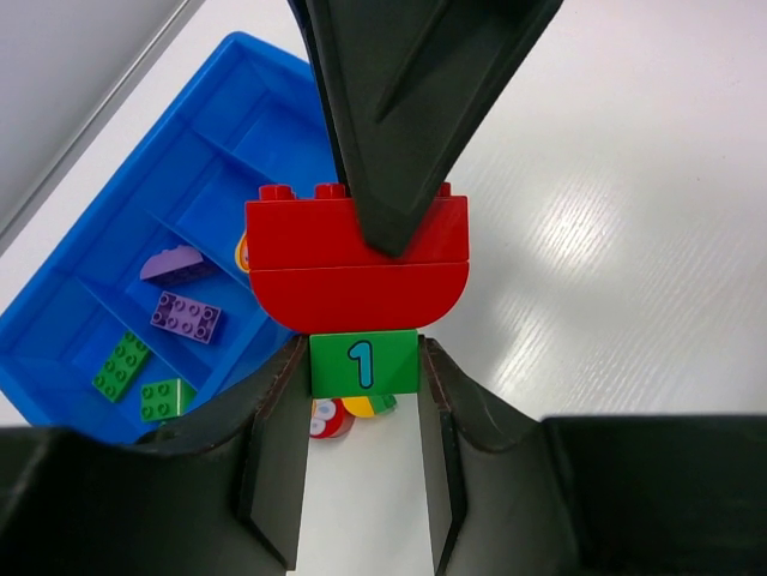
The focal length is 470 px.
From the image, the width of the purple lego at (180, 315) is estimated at 2.9 centimeters.
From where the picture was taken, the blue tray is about 46.6 centimeters away.
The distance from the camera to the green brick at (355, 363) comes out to 13.3 centimeters.
